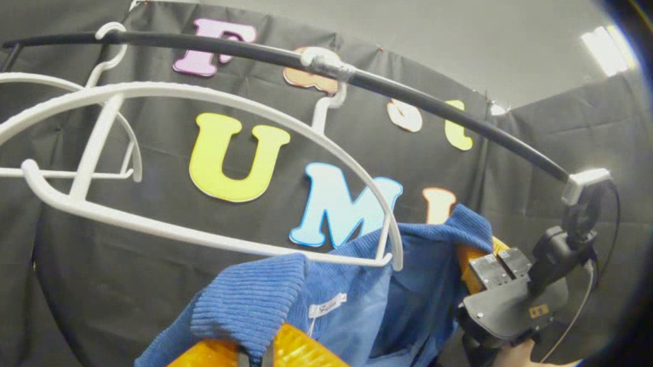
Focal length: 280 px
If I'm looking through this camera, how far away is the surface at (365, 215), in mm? 940mm
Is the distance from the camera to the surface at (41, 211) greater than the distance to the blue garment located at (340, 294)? yes
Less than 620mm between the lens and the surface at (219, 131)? no
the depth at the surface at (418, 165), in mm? 1051mm
